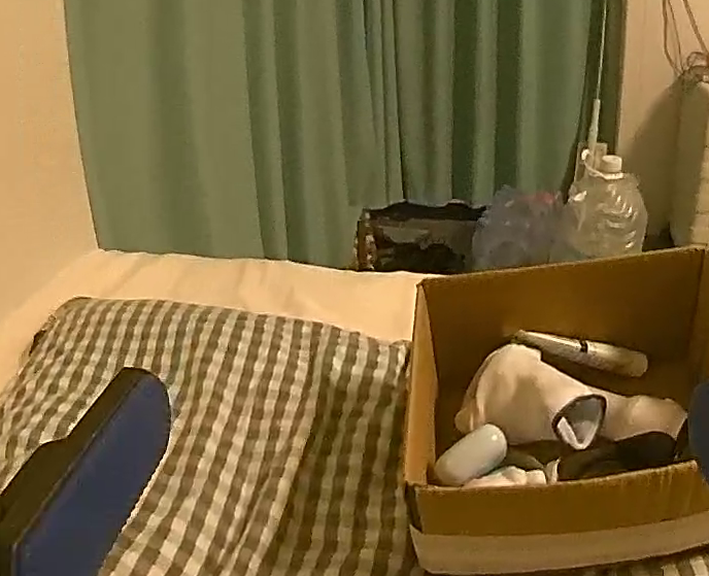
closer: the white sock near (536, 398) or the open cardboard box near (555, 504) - the open cardboard box
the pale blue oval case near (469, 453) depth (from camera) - 37.4 cm
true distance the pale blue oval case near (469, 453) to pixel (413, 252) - 166.4 cm
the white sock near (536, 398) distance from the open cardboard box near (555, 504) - 10.4 cm
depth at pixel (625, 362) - 45.9 cm
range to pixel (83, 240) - 82.6 cm
